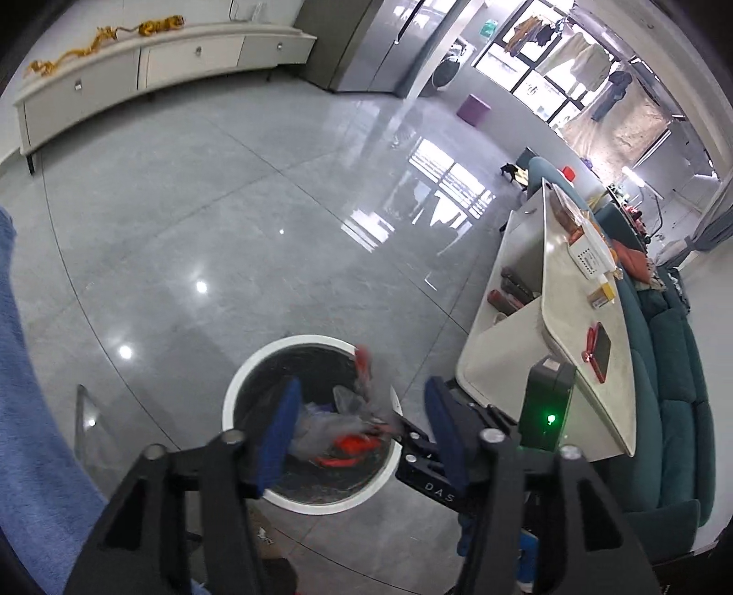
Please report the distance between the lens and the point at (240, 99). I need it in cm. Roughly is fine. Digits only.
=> 110
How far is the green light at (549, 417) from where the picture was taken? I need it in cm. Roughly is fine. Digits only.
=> 13
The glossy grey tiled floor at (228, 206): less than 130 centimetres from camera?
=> yes
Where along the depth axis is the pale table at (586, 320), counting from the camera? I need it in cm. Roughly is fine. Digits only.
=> 52
